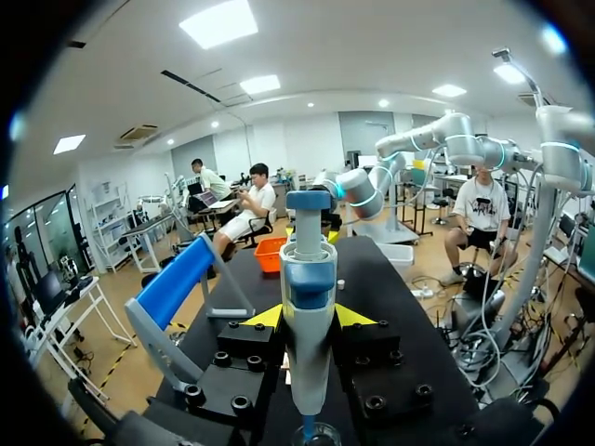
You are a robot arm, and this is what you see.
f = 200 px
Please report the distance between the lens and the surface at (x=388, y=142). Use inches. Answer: about 31.3 in
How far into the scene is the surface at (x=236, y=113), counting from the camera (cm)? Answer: about 357.1 cm
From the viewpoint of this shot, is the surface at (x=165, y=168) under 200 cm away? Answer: no
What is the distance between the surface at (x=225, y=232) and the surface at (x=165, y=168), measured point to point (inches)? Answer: about 191.8 in
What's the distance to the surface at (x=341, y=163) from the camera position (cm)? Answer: about 530.5 cm
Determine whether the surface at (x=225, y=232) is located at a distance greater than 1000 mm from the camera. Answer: yes
